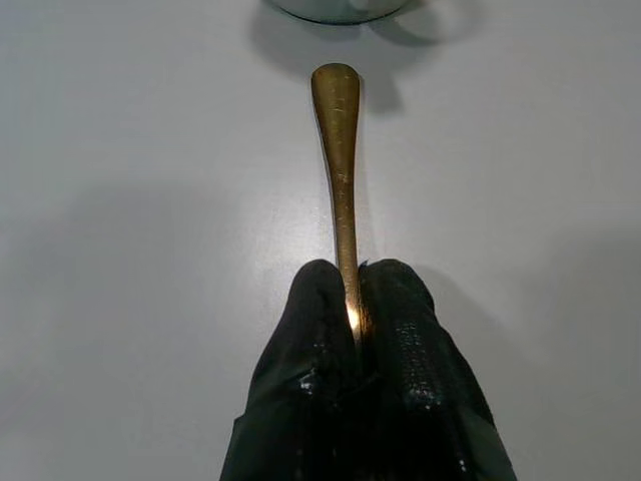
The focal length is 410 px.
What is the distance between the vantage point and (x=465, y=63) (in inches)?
5.95

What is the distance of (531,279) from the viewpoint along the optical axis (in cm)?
11.9

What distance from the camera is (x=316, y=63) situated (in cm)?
15.2

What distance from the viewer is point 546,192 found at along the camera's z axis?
0.130m

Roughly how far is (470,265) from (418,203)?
2.5 centimetres

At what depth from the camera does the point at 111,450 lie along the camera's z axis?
0.364 ft

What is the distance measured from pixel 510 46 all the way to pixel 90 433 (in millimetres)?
188

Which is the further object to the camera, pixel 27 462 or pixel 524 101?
pixel 524 101

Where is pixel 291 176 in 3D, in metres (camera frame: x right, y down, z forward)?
(-0.009, -0.019, 0.127)

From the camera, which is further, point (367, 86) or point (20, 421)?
point (367, 86)

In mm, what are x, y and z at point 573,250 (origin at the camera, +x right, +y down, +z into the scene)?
(76, 4, 122)

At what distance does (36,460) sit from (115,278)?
0.049 meters

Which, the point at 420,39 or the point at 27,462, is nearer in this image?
the point at 27,462

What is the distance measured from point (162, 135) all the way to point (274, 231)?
60mm

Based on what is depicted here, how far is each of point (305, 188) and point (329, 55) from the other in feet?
0.201

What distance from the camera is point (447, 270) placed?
0.121 metres

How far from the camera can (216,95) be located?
150 mm

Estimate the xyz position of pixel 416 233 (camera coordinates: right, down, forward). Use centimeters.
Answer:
(2.9, -0.1, 12.5)

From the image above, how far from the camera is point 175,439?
108 millimetres

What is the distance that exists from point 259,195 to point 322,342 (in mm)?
69

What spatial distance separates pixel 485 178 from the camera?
0.434 ft
